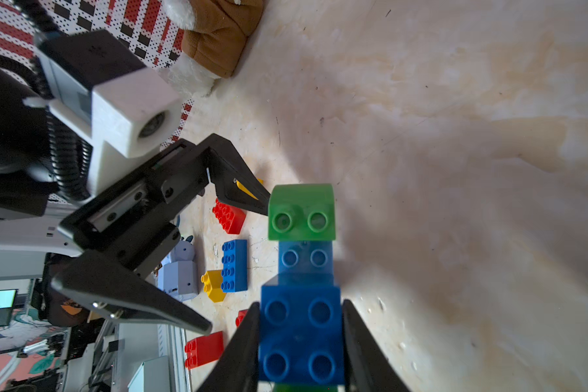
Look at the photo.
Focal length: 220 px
(1) Is `depth(the blue brick at (x=235, y=248)) - depth(the curved green brick at (x=300, y=203))` negative or positive?
Solution: Positive
(2) In a depth map from this camera where larger values mean farther, would the blue brick at (x=235, y=248) have a larger value than the curved green brick at (x=300, y=203)?
Solution: Yes
